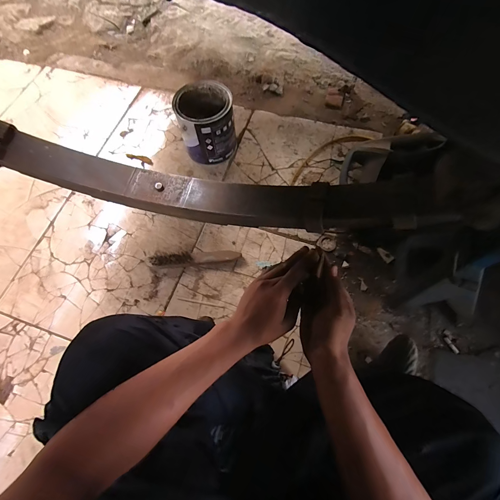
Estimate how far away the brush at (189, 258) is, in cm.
68.1
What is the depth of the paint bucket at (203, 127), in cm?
75.4
